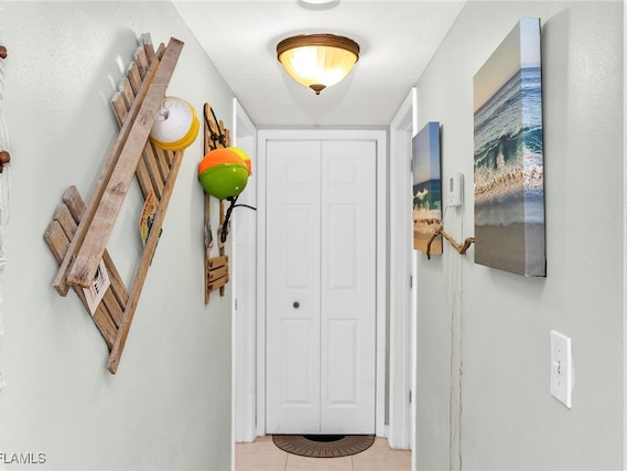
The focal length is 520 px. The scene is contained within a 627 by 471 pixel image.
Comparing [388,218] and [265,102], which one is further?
[388,218]

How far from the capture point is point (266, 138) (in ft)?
12.1

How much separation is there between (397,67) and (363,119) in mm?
1073

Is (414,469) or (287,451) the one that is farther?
(287,451)

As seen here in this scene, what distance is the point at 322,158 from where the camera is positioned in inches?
146

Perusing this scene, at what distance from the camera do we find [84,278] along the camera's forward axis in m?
1.05

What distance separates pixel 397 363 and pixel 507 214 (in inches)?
96.5

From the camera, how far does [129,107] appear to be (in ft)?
4.49

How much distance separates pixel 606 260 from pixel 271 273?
9.75 ft

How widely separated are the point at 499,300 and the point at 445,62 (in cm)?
106

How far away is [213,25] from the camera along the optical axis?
6.32 feet

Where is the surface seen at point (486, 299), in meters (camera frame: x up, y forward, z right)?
(-0.19, 1.53, 0.52)

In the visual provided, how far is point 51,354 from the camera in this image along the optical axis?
104 centimetres

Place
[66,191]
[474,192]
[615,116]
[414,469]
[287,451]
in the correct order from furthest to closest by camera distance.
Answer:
[287,451] > [414,469] > [474,192] > [66,191] > [615,116]

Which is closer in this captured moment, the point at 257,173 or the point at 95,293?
the point at 95,293

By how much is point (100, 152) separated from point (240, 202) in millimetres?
2261

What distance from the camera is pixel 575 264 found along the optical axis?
0.97 meters

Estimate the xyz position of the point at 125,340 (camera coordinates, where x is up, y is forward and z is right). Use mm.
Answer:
(-275, 1361, -495)

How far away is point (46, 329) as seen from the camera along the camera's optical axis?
1025 mm

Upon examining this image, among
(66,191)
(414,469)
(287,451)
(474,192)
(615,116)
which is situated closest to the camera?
(615,116)

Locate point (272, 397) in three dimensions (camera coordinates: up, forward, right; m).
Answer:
(-1.18, 3.76, -0.30)

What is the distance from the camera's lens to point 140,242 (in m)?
1.51

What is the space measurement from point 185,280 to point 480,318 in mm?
1082
